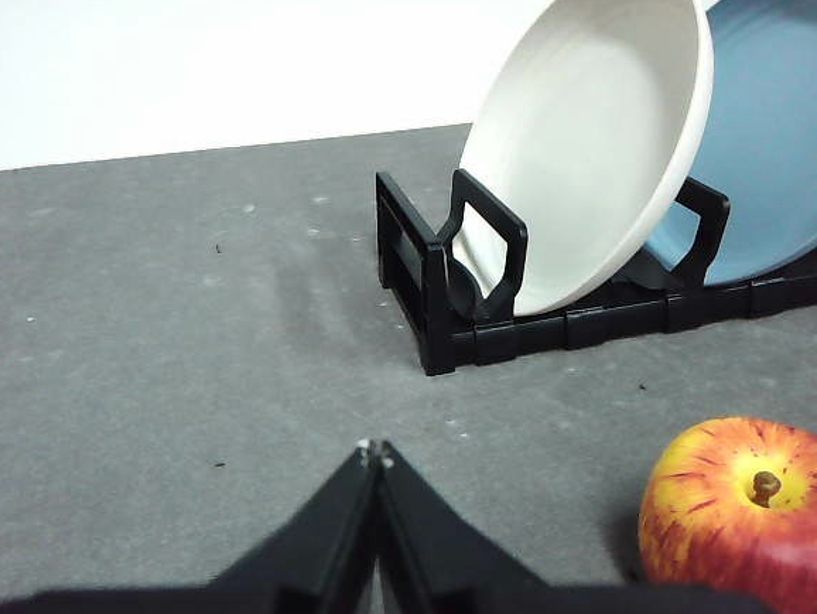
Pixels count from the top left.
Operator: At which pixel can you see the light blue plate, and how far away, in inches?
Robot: 761,133, 15.6 inches
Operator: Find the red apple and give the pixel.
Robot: 739,504
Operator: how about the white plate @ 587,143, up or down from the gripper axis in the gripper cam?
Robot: Up, toward the white plate @ 587,143.
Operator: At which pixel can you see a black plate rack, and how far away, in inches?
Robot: 438,297, 13.3 inches
